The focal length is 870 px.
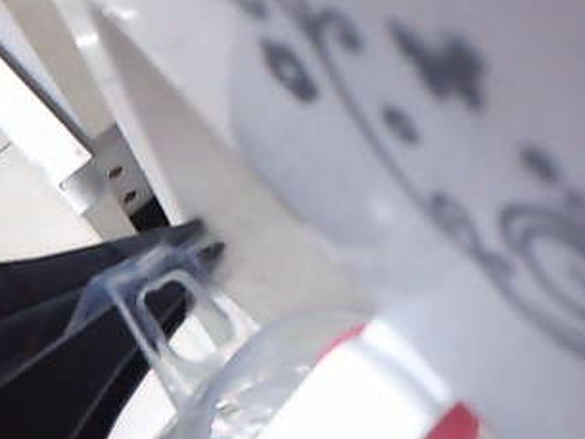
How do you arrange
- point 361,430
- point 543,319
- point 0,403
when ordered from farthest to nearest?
point 0,403, point 361,430, point 543,319

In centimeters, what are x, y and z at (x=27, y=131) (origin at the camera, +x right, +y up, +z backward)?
(-12.4, 4.1, -40.3)

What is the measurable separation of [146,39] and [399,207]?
37 millimetres

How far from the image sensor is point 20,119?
15.90 inches

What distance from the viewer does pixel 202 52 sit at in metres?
0.08

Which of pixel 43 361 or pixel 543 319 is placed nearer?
pixel 543 319

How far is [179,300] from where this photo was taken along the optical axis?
0.17m

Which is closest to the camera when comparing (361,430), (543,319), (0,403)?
(543,319)

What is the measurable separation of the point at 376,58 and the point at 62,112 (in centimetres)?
36.3

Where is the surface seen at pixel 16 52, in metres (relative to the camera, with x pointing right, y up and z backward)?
(-0.120, 0.072, -0.373)

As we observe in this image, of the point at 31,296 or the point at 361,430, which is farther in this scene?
the point at 31,296

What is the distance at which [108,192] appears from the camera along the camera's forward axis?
1.564 feet

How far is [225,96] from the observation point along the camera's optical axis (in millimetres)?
84

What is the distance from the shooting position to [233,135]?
0.300ft

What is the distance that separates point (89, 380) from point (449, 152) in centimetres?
11.7

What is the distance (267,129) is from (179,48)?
13 millimetres

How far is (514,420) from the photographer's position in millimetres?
82

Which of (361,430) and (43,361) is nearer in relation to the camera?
(361,430)

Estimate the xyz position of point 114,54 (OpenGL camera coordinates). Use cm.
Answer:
(-2.4, 2.2, -11.7)

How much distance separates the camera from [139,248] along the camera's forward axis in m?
0.17

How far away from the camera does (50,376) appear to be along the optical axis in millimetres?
156

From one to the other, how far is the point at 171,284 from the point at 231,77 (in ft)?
0.32
